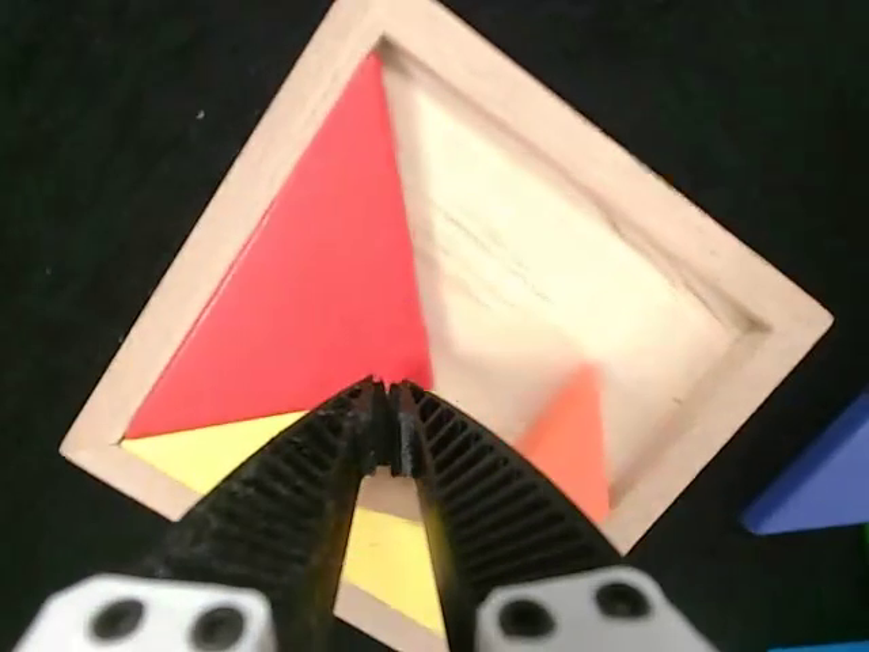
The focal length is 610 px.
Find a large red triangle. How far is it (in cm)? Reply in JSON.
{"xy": [306, 313], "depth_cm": 12.9}
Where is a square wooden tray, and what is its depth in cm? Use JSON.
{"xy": [242, 219], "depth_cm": 12.3}
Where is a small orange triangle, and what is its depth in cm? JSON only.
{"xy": [570, 435], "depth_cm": 13.7}
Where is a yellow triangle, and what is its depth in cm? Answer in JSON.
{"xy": [205, 450], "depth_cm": 13.6}
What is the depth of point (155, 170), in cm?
12.8
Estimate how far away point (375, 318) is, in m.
0.130
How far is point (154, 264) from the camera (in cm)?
13.2
